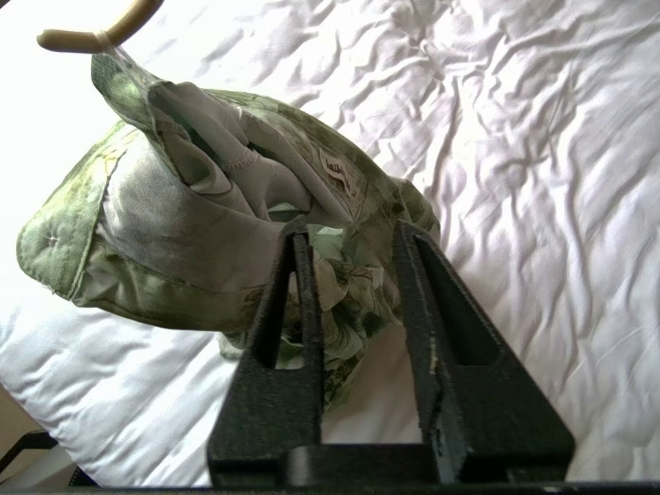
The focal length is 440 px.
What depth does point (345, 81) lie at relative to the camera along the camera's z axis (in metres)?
0.62

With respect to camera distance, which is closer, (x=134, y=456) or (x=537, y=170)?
(x=134, y=456)

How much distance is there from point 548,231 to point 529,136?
0.14 metres

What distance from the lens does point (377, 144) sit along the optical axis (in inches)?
23.86

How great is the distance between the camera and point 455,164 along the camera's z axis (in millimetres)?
609

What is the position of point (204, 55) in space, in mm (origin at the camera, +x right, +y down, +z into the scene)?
(-176, -268, 611)

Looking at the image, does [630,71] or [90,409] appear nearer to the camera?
[90,409]

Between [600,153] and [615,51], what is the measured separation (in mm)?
168

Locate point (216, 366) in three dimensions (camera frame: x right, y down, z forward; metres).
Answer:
(-0.142, 0.148, 0.546)

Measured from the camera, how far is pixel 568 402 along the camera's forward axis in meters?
0.56

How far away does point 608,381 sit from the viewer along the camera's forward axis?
569 mm

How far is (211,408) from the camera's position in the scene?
53.5 centimetres

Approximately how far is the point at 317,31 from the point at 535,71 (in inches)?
12.65

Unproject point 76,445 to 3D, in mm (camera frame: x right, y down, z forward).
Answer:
(-316, 246, 537)

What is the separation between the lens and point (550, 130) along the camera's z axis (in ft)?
2.06

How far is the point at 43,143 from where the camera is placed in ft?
1.89

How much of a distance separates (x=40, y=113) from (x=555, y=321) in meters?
0.74

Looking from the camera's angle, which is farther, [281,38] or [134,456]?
[281,38]

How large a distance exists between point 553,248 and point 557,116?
0.19 m

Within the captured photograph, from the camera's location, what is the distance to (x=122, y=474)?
528 millimetres

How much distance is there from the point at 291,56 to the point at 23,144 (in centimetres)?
37.8
